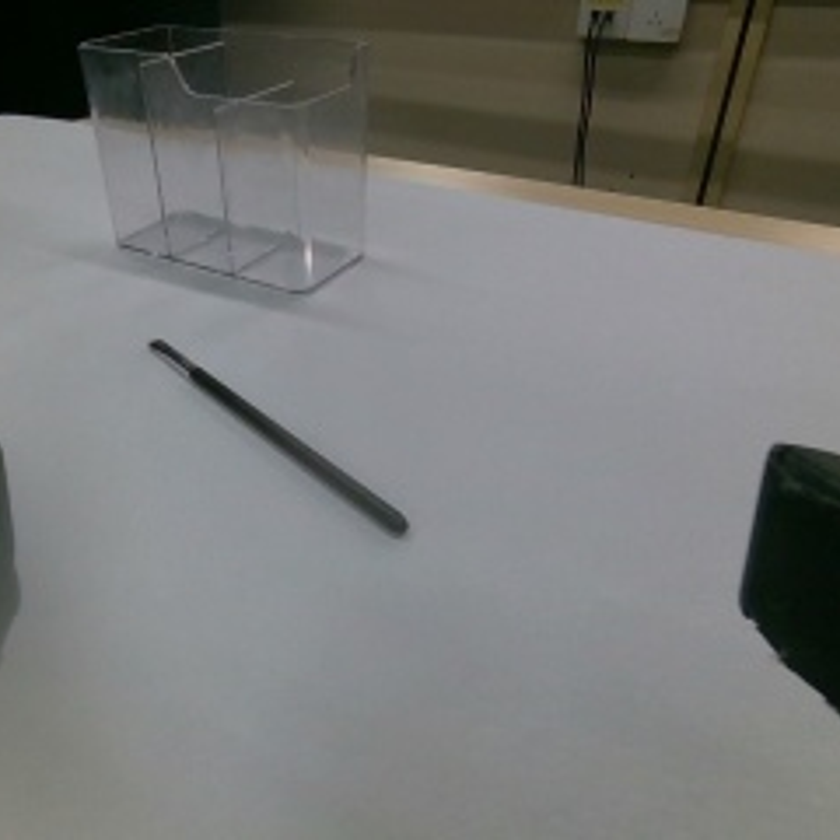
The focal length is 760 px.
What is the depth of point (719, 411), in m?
0.265
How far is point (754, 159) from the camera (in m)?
1.312
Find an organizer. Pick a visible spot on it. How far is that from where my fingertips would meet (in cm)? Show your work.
Where the fingertips would meet: at (370, 462), depth ≈ 11.2 cm
Organizer: at (225, 106), depth ≈ 31.8 cm
Ahead = object depth - fingertip depth = 31.8 - 11.2 = 20.6 cm
Right of the fingertips ≈ -4.4 cm
Down from the fingertips ≈ -13.7 cm
Total distance = sqrt(ahead^2 + right^2 + down^2) = sqrt(20.6^2 + (-4.4)^2 + (-13.7)^2) = 25.1 cm
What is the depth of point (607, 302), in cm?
33.5
